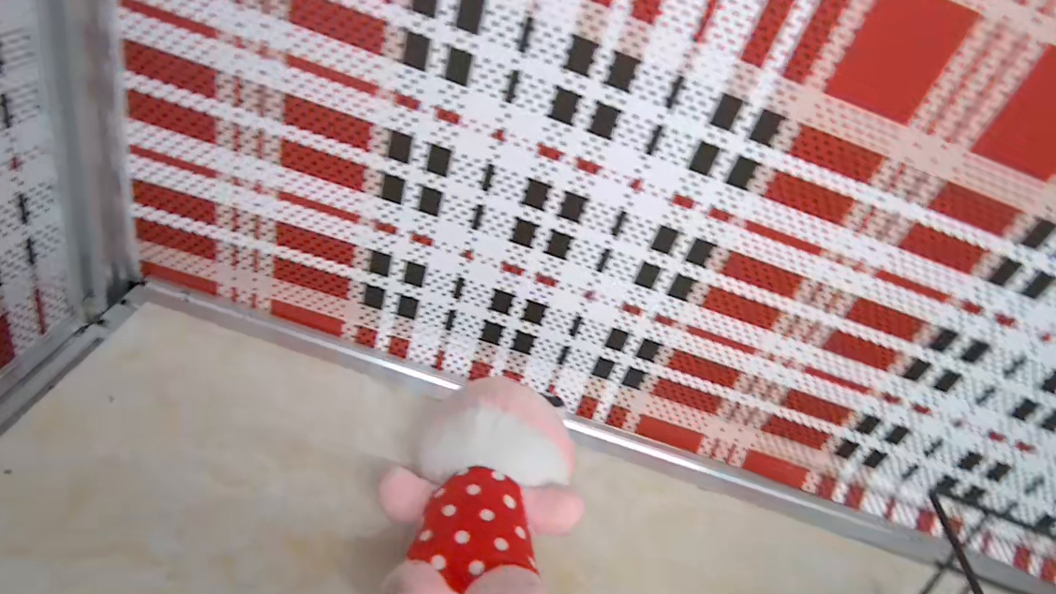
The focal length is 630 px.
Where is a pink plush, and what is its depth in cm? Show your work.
Position in the image: (489, 494)
Opposite edges: (385, 476), (532, 535)
Span in the image = sqrt((532 - 385)**2 + (535 - 476)**2) = 158 px
True span ~ 10.6 cm
Depth = focal length * true span / span in the image = 630 * 10.6 / 158 = 42.3 cm
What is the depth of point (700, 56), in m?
0.429
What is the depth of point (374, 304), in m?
0.575
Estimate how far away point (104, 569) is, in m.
0.357
